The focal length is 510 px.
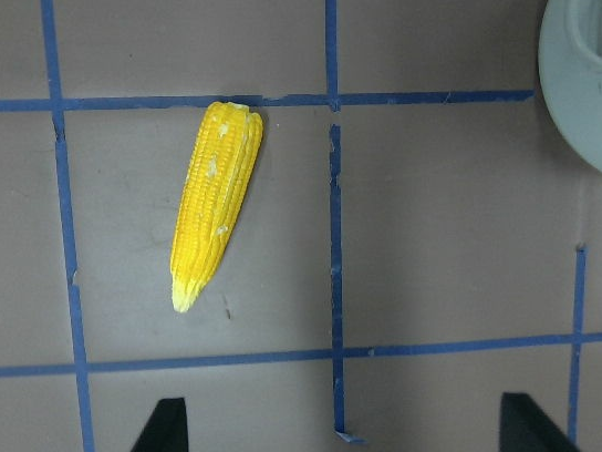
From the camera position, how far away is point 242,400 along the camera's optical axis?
1.572 ft

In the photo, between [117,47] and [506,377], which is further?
[506,377]

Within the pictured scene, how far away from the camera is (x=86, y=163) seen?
431 millimetres

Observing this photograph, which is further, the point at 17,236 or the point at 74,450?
the point at 74,450

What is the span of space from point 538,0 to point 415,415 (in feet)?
1.284

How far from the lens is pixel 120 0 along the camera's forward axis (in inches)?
16.12

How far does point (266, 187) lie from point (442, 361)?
234 millimetres

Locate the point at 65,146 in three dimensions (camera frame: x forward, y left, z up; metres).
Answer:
(0.427, 0.196, 0.066)

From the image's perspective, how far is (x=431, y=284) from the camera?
1.550 feet

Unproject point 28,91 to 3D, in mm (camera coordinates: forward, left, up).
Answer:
(417, 223, 110)

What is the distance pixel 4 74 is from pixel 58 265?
0.163 m

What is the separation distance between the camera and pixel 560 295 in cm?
48.4

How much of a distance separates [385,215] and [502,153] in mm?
118

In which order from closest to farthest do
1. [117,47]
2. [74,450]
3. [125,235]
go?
1. [117,47]
2. [125,235]
3. [74,450]

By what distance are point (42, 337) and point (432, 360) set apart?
1.167 feet

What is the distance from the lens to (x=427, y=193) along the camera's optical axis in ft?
1.498

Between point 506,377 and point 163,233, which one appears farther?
point 506,377

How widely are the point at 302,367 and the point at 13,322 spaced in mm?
260

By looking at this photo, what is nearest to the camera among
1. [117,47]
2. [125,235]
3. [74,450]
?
[117,47]

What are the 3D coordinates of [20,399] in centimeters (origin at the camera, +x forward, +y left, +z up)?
(46.3, 25.4, -15.7)

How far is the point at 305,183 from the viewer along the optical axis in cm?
44.8

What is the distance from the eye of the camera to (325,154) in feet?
1.457

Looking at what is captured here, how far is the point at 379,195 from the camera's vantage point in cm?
45.4
